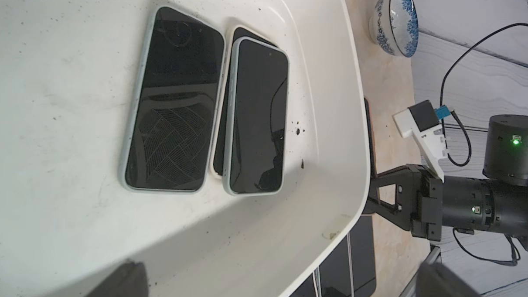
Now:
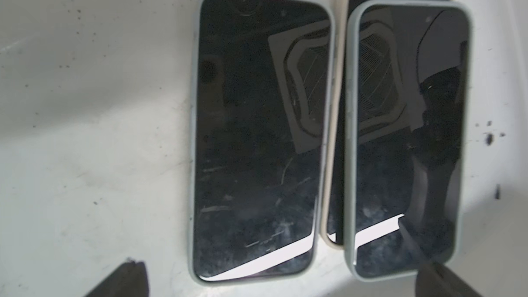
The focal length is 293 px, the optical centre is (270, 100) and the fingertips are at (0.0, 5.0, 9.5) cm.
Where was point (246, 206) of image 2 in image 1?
[166, 138]
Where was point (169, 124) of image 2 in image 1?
[119, 77]
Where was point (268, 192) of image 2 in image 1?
[178, 134]
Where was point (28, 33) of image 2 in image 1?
out of view
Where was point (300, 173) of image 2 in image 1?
[198, 128]
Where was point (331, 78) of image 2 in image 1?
[222, 73]
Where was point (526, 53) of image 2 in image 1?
[312, 87]
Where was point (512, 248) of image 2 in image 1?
[308, 193]
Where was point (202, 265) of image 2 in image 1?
[130, 177]
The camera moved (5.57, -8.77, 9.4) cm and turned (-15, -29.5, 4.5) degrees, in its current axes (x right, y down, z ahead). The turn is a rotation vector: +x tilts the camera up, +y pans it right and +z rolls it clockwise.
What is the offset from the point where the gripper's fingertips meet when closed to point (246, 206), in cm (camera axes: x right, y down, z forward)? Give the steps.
Match in image 1: (166, 138)
Lens distortion: small
With the camera's turn undone = (166, 138) rotated by (15, 29.5, -4.5) degrees = (322, 61)
Shift in y = 61 - 206 = -145 px
Pixels from centre = 61 - 100 = -39 px
Depth = (focal length · move down - pixels from centre · move ahead) / shift = (293 · (-8.77) - (-39) · 9.4) / (-145) = (-2569.61 - (-366.6)) / (-145) = -2203.01 / (-145) = 15.2 cm
Right of the camera ≈ -1.2 cm
Down from the camera ≈ 5.1 cm
Offset = (right, down, depth) - fingertips = (-1.2, 5.1, 15.2) - (0.0, 5.0, 9.5) = (-1.2, 0.1, 5.7) cm
Between the fingers? no
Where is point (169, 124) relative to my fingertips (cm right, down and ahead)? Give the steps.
Match in image 1: (119, 77)
Lens distortion: small
With the camera's turn undone = (119, 77) rotated by (15, 29.5, -4.5) degrees = (275, 8)
Shift in y = 8 - 124 = -116 px
Pixels from centre = 8 - 100 = -92 px
Depth = (focal length · move down - pixels from centre · move ahead) / shift = (293 · (-8.77) - (-92) · 9.4) / (-116) = (-2569.61 - (-864.8)) / (-116) = -1704.81 / (-116) = 14.7 cm
Right of the camera = (x - centre x) · depth / focal length = (169 - 270) · 14.7 / 293 = -5.1 cm
Down from the camera = (y - centre y) · depth / focal length = (124 - 100) · 14.7 / 293 = 1.2 cm
Offset = (right, down, depth) - fingertips = (-5.1, 1.2, 14.7) - (0.0, 5.0, 9.5) = (-5.1, -3.8, 5.2) cm
Between the fingers? no
